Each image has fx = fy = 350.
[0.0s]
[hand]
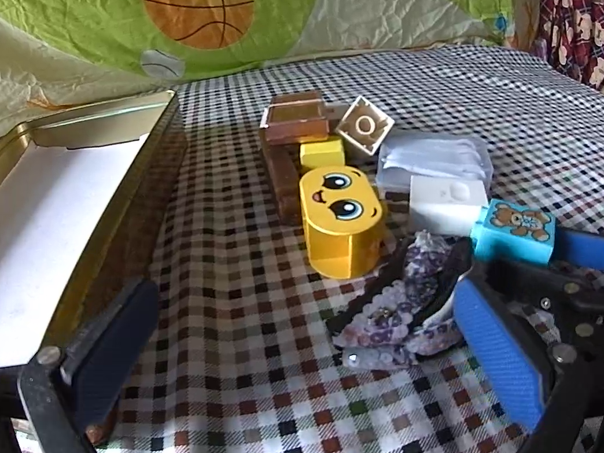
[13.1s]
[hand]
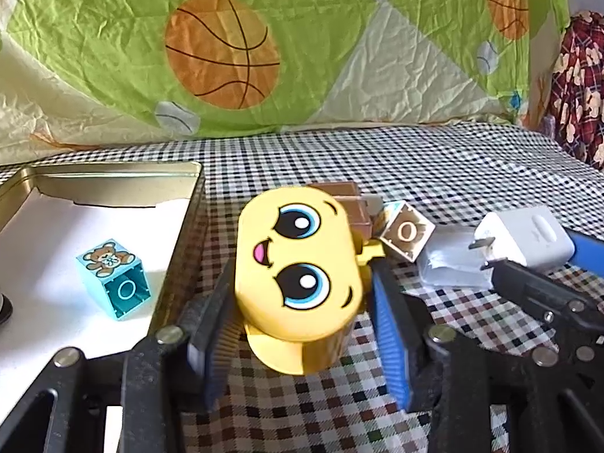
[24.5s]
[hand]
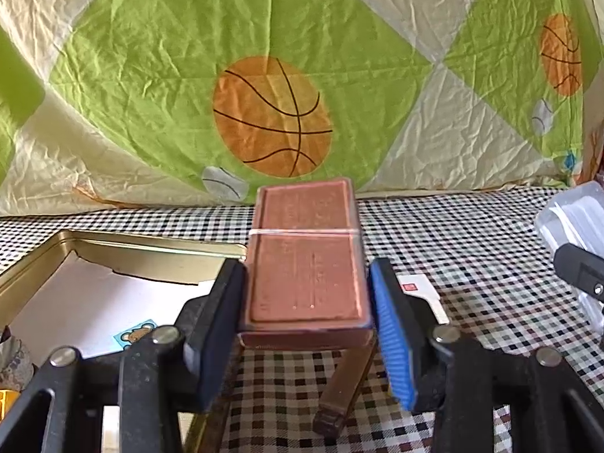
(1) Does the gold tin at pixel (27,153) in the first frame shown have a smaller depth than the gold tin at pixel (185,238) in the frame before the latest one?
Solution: No.
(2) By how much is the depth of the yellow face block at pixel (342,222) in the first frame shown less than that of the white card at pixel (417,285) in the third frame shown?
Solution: 10.6 centimeters.
